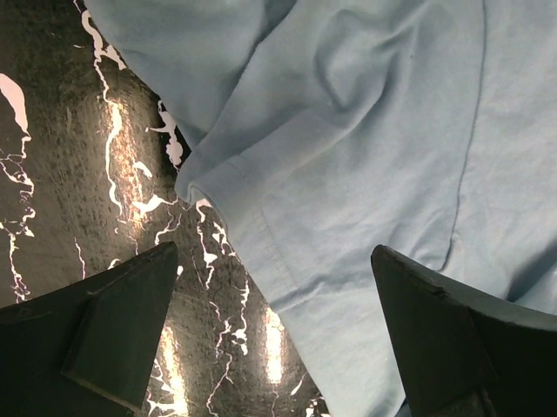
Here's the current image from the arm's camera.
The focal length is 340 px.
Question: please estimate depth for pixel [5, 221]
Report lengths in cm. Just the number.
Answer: 18.1

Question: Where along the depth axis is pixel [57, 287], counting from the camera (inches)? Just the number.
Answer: 8.0

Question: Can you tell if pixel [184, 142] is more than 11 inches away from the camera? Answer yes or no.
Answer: no

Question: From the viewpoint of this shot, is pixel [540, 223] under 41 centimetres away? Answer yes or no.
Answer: yes

